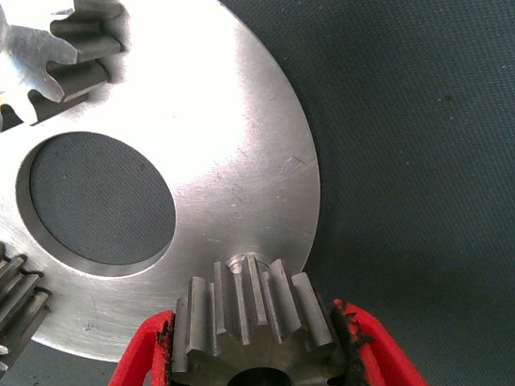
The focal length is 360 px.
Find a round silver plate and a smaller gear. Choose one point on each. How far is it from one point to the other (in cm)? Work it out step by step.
Round silver plate: at (228, 141), depth ≈ 10.1 cm
Smaller gear: at (254, 362), depth ≈ 8.0 cm
Gap in the image plane ≈ 5.4 cm
Depth gap = 10.1 − 8.0 = 2.1 cm
Straight-line distance = √(gap in the image plane² + depth gap²) = √(5.4² + 2.1²) = 5.8 cm
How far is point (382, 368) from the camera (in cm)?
7.4
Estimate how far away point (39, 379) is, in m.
0.162
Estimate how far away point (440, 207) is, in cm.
11.5
